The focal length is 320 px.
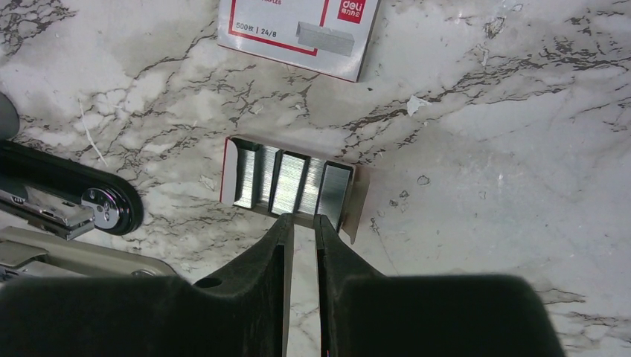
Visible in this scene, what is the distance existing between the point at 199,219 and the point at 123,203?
50mm

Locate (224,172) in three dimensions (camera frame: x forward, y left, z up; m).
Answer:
(0.176, 0.051, 0.004)

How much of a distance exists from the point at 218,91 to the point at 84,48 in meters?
0.09

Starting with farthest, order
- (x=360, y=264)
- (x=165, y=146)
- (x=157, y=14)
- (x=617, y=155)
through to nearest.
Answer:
(x=165, y=146) > (x=157, y=14) > (x=617, y=155) > (x=360, y=264)

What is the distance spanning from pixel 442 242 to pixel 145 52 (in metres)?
0.19

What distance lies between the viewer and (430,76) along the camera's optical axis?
0.14 m

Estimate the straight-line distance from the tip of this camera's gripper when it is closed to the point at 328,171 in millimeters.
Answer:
28

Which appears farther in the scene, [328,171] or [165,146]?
[165,146]

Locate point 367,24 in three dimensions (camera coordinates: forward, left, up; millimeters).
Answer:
(133, -21, 64)

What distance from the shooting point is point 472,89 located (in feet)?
0.47

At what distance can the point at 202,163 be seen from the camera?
7.40 inches

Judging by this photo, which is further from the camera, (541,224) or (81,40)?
(81,40)

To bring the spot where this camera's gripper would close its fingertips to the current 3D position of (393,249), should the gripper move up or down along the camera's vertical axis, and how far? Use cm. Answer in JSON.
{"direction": "down", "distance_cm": 1.9}

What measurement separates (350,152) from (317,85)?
0.04 m

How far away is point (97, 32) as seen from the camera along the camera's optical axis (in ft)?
0.57

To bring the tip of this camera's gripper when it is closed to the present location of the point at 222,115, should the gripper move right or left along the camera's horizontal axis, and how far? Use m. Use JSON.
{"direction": "left", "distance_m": 0.046}

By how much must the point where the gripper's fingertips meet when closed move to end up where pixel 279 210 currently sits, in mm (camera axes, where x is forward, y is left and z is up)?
(27, 15, 3)

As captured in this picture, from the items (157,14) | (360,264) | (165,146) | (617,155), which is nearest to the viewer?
(360,264)

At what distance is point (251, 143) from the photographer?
0.17 m

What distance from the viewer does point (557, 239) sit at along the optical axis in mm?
155

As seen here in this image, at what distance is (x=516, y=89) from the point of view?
138 millimetres

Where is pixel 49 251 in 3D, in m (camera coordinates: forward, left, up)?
(0.235, 0.197, -0.053)

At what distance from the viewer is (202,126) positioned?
0.18 m

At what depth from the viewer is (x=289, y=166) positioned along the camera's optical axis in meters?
0.17

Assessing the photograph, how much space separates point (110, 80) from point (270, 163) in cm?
10.7

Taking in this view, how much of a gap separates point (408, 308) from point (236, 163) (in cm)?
14.8

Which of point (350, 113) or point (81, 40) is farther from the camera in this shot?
point (81, 40)
